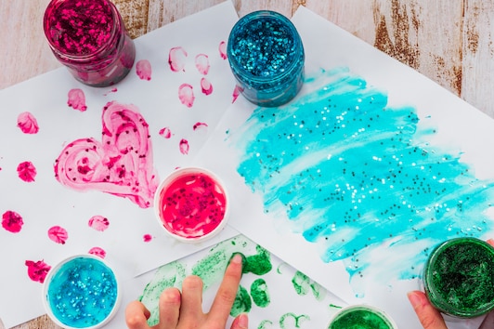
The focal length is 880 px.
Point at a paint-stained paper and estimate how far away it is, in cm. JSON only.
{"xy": [378, 176], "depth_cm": 77.7}
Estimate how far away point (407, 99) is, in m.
0.782
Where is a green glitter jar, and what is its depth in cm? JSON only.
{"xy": [464, 277], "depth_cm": 73.3}
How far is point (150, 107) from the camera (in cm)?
78.5
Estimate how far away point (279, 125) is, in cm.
78.1
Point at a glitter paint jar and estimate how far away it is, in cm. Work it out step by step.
Position in the image: (266, 58)
Opposite edges: (255, 11), (278, 105)
Size in pixels = sqrt((278 - 255)^2 + (105 - 11)^2) = 97 px
Actual size: about 8.2 cm
Distance = focal length * actual size / size in pixels = 880 * 8.2 / 97 = 74.4 cm
